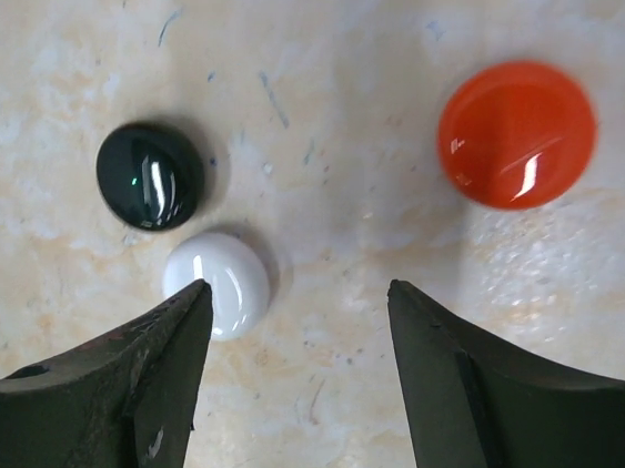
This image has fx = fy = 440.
Of the two, the surface at x=258, y=152 and the surface at x=457, y=366, the farther is the surface at x=258, y=152.
Of the two, the surface at x=315, y=351 and the surface at x=622, y=210, the farther is the surface at x=315, y=351.
Of the two, the surface at x=283, y=416 and the surface at x=583, y=16, the farther is the surface at x=283, y=416.
Measured from the camera, the surface at x=275, y=17 is 166 millimeters away.
